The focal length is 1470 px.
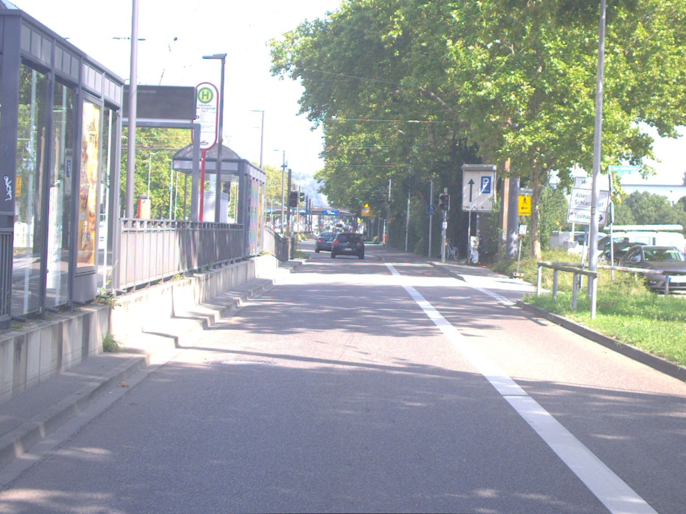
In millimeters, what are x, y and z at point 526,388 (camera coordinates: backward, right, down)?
(-13372, 1672, 1193)

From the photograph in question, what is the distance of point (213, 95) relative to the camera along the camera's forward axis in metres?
30.3

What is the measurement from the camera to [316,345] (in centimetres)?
1805

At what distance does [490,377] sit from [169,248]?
7.87 meters

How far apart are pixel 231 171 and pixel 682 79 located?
22579 millimetres

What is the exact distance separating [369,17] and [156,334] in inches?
1713

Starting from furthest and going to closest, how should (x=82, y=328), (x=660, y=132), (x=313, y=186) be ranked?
(x=313, y=186)
(x=660, y=132)
(x=82, y=328)

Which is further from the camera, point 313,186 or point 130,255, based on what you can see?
point 313,186

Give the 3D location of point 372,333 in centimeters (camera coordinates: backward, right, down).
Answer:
(-2010, 40, 104)

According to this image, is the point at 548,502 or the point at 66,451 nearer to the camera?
the point at 548,502

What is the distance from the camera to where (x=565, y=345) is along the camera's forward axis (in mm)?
17774

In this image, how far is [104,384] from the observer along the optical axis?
12.6 meters

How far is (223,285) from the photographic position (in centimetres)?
2769

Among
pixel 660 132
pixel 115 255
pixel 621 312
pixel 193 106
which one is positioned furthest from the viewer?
pixel 660 132

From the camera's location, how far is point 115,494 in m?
8.16

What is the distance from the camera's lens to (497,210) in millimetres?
64408

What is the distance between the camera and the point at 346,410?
11614mm

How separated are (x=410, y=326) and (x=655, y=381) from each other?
24.8 ft

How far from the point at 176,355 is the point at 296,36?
50.7 metres

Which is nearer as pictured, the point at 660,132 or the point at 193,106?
the point at 193,106

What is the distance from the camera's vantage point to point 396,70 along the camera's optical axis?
6066cm

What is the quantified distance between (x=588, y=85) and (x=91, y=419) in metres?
36.0

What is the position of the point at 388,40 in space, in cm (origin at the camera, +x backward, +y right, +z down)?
(-5969, 185, -874)
